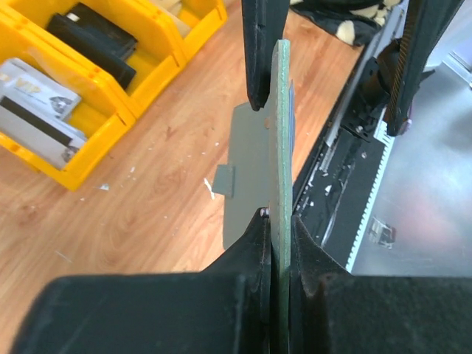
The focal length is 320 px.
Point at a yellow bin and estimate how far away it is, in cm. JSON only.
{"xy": [1, 40], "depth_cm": 36.8}
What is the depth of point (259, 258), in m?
0.09
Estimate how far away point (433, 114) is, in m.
0.72
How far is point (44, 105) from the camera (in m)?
0.39
